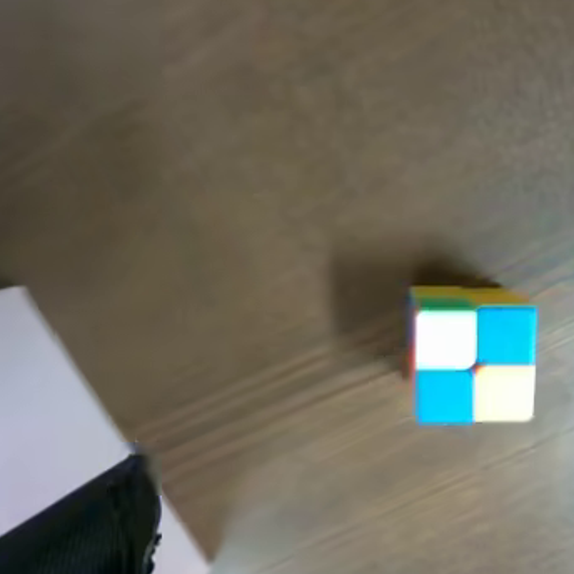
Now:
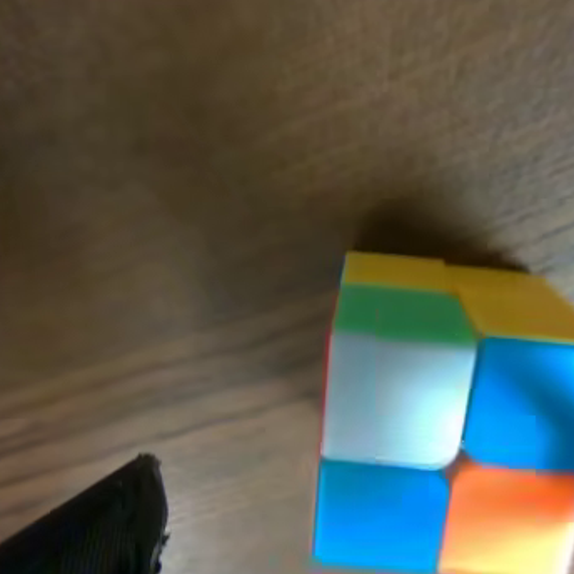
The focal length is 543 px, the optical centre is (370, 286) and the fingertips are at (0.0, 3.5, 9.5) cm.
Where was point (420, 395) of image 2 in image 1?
[456, 336]
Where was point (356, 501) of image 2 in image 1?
[436, 388]
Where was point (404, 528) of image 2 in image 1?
[458, 399]
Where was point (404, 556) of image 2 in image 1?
[459, 415]
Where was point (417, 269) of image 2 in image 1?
[448, 290]
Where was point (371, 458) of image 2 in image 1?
[439, 367]
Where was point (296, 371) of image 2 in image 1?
[387, 356]
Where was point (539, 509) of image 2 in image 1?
[513, 383]
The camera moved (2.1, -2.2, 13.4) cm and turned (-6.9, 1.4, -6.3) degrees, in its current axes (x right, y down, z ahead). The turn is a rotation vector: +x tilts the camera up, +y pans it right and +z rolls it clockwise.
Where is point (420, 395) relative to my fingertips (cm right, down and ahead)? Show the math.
In image 1: (456, 336)
Lens distortion: small
Corrected for the turn = (456, 336) rotated by (6.9, -1.4, 6.3) degrees = (440, 279)
Shift in y = 279 − 395 = -116 px
Pixels from centre = 279 − 286 = -7 px
Depth = (focal length × move down − pixels from centre × move ahead) ÷ shift = (543 × (-2.2) − (-7) × 13.4) ÷ (-116) = (-1194.6 − (-93.8)) ÷ (-116) = -1100.8 ÷ (-116) = 9.5 cm
Right of the camera = (x − centre x) × depth ÷ focal length = (420 − 370) × 9.5 ÷ 543 = 0.9 cm
Down from the camera = (y − centre y) × depth ÷ focal length = (395 − 286) × 9.5 ÷ 543 = 1.9 cm
Offset = (right, down, depth) − fingertips = (0.9, 1.9, 9.5) − (0.0, 3.5, 9.5) = (0.9, -1.6, 0.0) cm
Would the fingertips close on that exact spot? maybe
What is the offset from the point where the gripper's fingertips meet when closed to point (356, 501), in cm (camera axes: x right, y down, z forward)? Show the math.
In image 1: (436, 388)
Lens distortion: small
Corrected for the turn = (436, 388) rotated by (6.9, -1.4, 6.3) degrees = (414, 327)
Shift in y = 327 − 501 = -174 px
Pixels from centre = 327 − 286 = 41 px
Depth = (focal length × move down − pixels from centre × move ahead) ÷ shift = (543 × (-2.2) − 41 × 13.4) ÷ (-174) = (-1194.6 − 549.4) ÷ (-174) = -1744 ÷ (-174) = 10.0 cm
Right of the camera = (x − centre x) × depth ÷ focal length = (356 − 370) × 10.0 ÷ 543 = -0.3 cm
Down from the camera = (y − centre y) × depth ÷ focal length = (501 − 286) × 10.0 ÷ 543 = 4.0 cm
Offset = (right, down, depth) − fingertips = (-0.3, 4.0, 10.0) − (0.0, 3.5, 9.5) = (-0.3, 0.5, 0.5) cm
Would the fingertips close on that exact spot? yes
